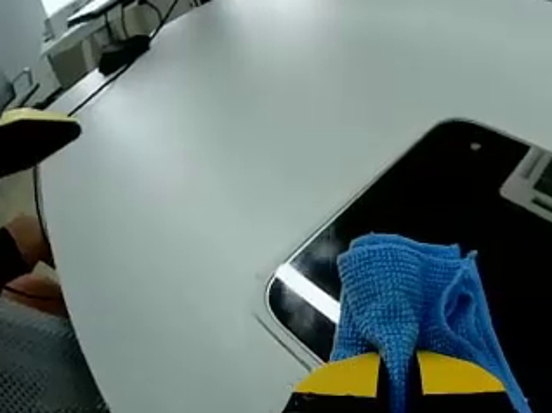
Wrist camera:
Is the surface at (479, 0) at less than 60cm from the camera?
Yes.

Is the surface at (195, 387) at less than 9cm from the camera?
No.

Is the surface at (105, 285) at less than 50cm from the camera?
Yes.

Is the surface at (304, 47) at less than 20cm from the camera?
No.

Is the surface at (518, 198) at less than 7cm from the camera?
No.

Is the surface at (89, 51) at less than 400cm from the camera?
Yes.

